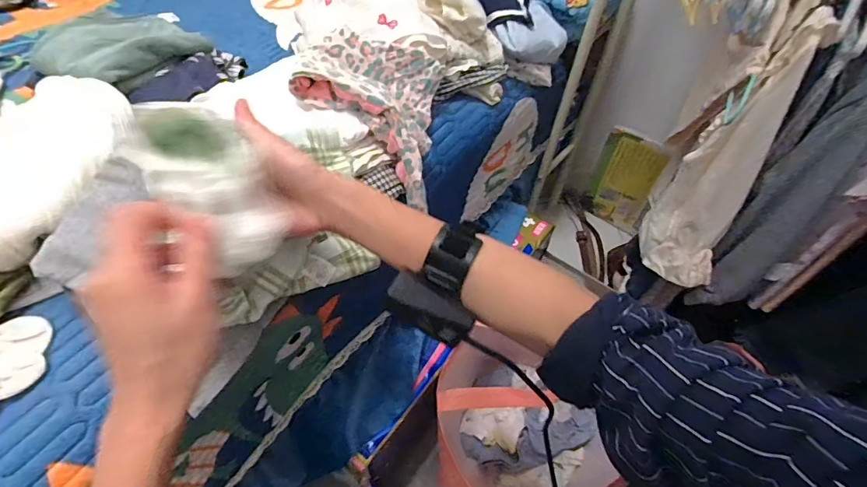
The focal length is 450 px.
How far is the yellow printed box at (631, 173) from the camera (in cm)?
110.1
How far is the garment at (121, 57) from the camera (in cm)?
57.5
